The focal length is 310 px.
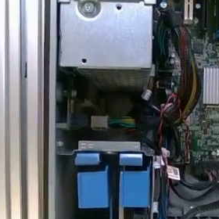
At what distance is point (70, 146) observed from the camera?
23.1 centimetres

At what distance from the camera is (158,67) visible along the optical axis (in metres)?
0.354

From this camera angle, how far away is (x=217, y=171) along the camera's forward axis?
1.124 feet

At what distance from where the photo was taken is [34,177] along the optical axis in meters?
0.371

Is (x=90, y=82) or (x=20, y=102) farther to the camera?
(x=20, y=102)

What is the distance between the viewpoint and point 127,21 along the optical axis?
21.4 centimetres

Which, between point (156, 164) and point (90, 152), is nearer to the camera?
point (90, 152)

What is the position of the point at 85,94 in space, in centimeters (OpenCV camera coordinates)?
(-1.8, -1.2, 25.5)

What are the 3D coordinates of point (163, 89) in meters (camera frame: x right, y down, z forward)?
(0.060, -0.022, 0.342)

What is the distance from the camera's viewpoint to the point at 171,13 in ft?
0.971

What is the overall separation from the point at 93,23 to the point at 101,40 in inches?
0.47

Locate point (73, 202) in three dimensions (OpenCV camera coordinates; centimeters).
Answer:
(-3.0, 8.0, 26.5)

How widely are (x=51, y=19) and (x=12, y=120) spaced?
0.643ft

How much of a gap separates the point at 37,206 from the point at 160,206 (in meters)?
0.162

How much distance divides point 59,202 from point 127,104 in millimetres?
159

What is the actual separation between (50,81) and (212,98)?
8.06 inches

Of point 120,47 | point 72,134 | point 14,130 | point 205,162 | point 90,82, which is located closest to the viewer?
point 120,47

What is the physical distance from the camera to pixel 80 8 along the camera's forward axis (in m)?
0.217

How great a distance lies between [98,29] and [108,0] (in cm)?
2.1

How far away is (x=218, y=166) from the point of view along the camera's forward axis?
34.3cm

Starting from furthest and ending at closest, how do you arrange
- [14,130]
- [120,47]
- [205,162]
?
[14,130], [205,162], [120,47]

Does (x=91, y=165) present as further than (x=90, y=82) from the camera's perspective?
No

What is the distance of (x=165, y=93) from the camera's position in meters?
0.339
